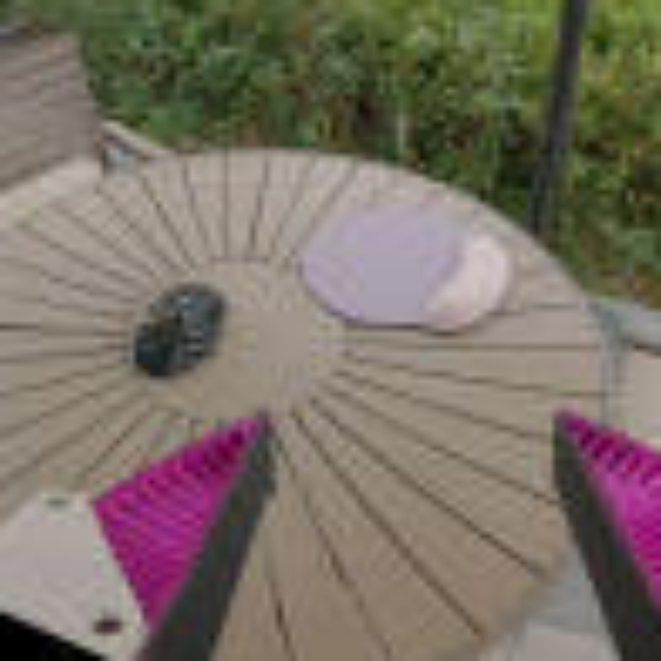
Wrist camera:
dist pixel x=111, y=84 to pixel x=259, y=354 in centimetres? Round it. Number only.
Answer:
242
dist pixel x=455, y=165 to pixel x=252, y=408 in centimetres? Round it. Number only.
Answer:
157
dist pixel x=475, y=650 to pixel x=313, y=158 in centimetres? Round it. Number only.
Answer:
75
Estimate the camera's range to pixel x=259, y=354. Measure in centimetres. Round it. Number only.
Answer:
62
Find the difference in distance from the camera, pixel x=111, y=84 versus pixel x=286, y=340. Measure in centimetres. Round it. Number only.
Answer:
187
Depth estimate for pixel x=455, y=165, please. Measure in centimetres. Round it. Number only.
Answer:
192
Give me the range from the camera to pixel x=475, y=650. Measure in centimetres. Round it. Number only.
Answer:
40
